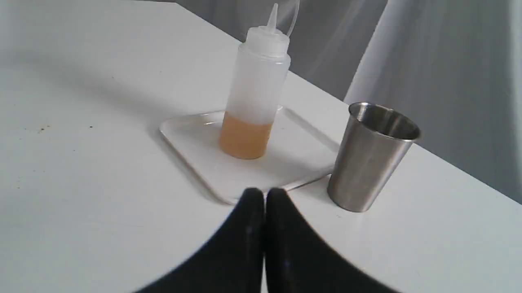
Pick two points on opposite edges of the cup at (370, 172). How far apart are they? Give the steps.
Actual size: about 14.2 cm
Opposite edges: (360, 212), (388, 108)
Size in the image = sqrt((388 - 360)^2 + (212 - 108)^2) = 108 px
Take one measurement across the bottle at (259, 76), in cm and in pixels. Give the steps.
Actual size: about 6.7 cm
Opposite edges: (233, 71), (284, 82)
Size in the image = sqrt((284 - 233)^2 + (82 - 71)^2) = 52 px
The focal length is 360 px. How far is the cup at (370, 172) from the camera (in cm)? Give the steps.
Depth = focal length * actual size / size in the image = 360 * 14.2 / 108 = 47.3 cm
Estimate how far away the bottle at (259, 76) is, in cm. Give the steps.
Depth = focal length * actual size / size in the image = 360 * 6.7 / 52 = 46.4 cm
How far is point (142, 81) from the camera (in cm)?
63.3
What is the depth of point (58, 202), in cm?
36.1
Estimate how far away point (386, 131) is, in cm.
47.6
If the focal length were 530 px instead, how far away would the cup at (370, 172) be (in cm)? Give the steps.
Depth = focal length * actual size / size in the image = 530 * 14.2 / 108 = 69.7 cm
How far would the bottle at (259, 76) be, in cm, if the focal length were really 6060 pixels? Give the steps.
Depth = focal length * actual size / size in the image = 6060 * 6.7 / 52 = 780.8 cm
